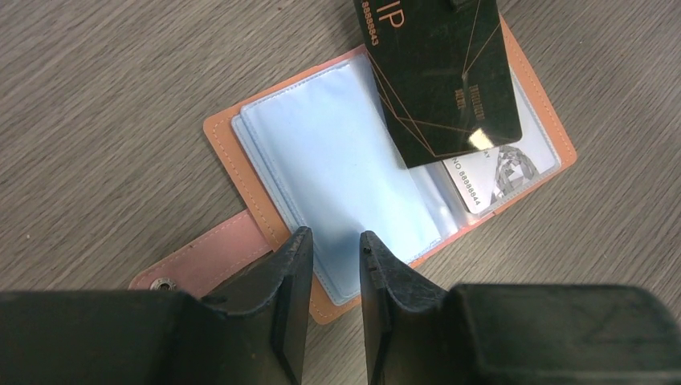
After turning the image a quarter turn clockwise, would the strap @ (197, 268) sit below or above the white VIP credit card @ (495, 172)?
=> above
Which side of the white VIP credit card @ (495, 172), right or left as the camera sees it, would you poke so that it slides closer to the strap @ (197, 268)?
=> right
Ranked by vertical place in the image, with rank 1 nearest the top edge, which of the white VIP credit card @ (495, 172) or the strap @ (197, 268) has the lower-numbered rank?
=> the white VIP credit card
